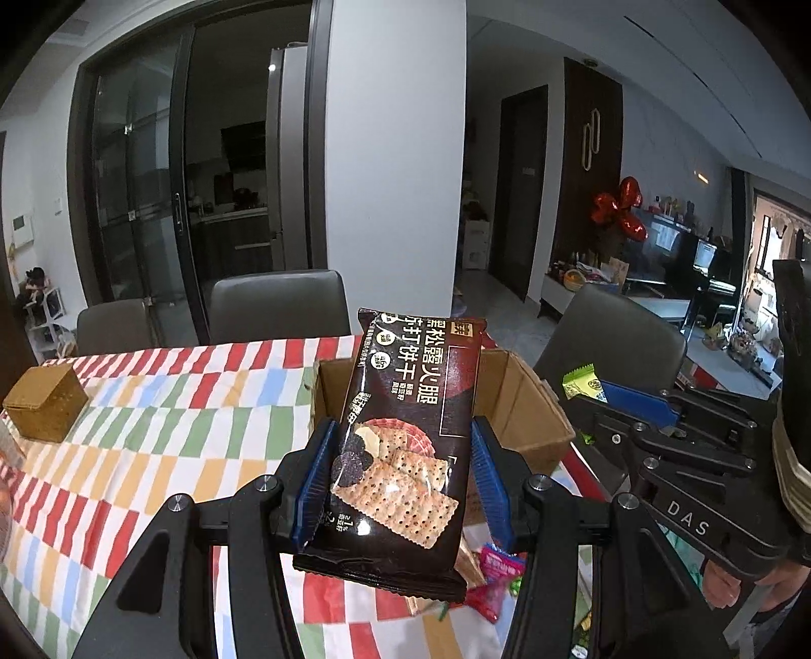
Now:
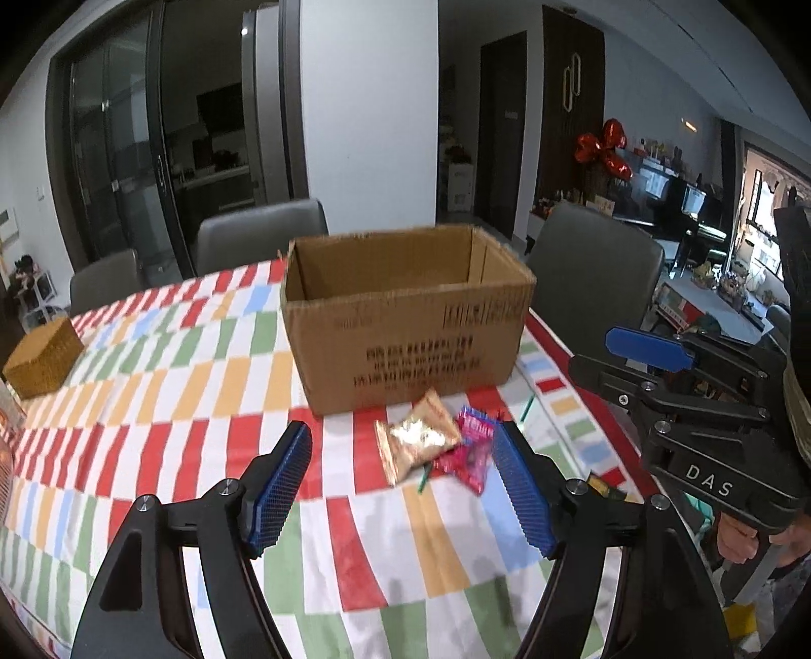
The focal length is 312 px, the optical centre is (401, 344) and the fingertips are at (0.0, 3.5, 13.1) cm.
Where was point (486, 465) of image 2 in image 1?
[502, 596]
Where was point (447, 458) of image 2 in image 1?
[468, 594]
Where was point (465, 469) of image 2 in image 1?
[483, 603]
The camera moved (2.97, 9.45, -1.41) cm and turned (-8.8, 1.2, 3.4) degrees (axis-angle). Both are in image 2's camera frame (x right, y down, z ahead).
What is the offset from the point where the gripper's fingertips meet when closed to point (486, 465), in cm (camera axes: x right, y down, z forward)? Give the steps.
Same point in image 1: (502, 596)
Lens distortion: too large to triangulate
Depth ≈ 27.8 cm
Right of the camera ≈ 8.2 cm
Down from the camera ≈ 11.7 cm
Offset = (right, down, depth) − fingertips = (8.2, 11.7, 27.8) − (0.0, 3.5, 13.1) = (8.2, 8.2, 14.7) cm
Would the fingertips close on that exact spot? no
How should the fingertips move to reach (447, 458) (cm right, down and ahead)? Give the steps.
Same point in image 1: (468, 594)
Lens distortion: too large to triangulate
Depth ≈ 27.4 cm
Right of the camera ≈ 4.3 cm
Down from the camera ≈ 10.5 cm
Offset = (right, down, depth) − fingertips = (4.3, 10.5, 27.4) − (0.0, 3.5, 13.1) = (4.3, 7.0, 14.3) cm
Would the fingertips close on that exact spot? no
